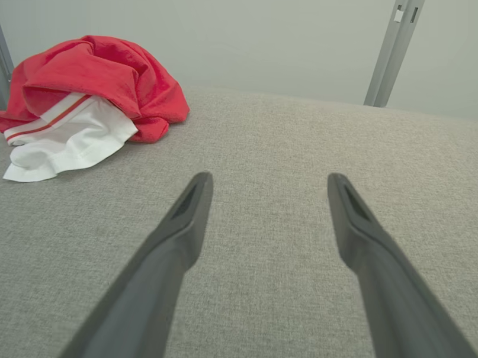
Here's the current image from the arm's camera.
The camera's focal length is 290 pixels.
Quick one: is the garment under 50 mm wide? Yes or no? No
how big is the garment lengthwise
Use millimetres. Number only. 175
